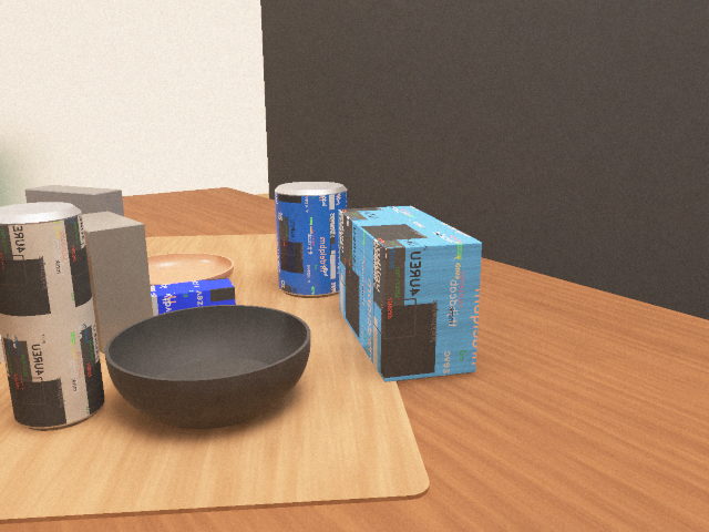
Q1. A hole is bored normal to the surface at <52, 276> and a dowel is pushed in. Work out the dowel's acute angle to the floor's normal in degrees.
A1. 90

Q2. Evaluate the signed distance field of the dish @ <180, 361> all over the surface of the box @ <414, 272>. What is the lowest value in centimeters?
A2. 5

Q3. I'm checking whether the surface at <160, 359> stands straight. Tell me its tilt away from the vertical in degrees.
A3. 37

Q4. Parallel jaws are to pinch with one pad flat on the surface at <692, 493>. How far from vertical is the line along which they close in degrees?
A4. 0

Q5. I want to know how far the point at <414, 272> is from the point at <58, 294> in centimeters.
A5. 22

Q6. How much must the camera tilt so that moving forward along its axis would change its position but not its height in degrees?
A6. 15

